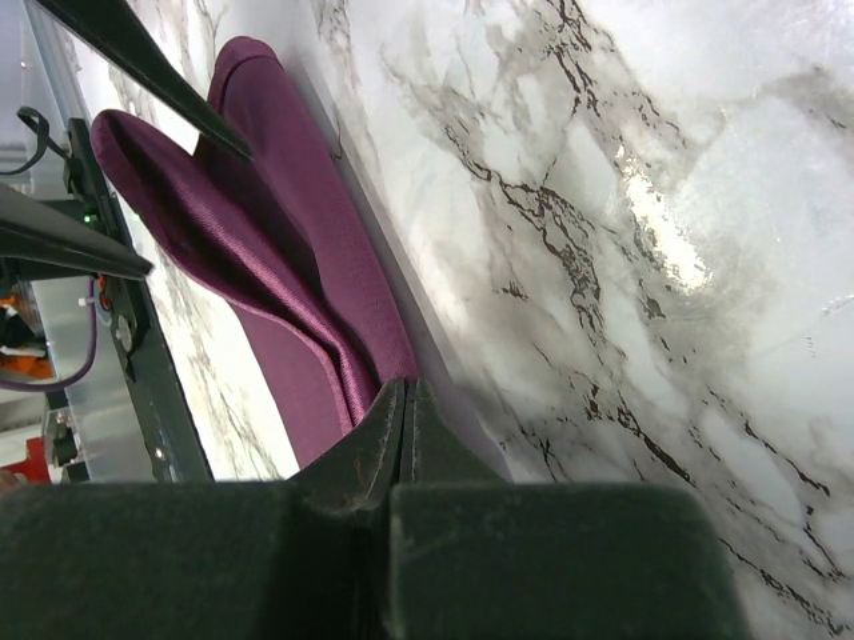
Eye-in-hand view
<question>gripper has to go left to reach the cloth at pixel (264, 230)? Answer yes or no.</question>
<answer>Yes.</answer>
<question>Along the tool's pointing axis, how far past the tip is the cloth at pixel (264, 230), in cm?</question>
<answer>7.0 centimetres.</answer>
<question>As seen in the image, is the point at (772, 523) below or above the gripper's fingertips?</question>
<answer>Below.</answer>
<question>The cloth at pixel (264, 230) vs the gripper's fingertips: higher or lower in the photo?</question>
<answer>Higher.</answer>
